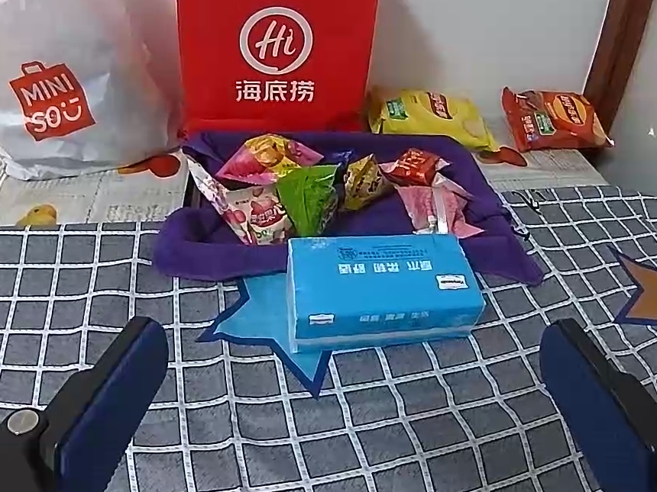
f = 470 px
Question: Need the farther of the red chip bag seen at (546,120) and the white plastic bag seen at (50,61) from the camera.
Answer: The red chip bag, by depth.

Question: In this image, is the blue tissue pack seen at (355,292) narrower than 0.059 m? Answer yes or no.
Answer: no

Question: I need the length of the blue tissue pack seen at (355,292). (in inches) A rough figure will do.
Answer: Roughly 6 in.

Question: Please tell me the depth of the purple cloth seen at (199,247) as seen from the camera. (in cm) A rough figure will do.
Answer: Around 40 cm.

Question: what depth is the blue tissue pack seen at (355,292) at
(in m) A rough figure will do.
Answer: The depth is 0.36 m.

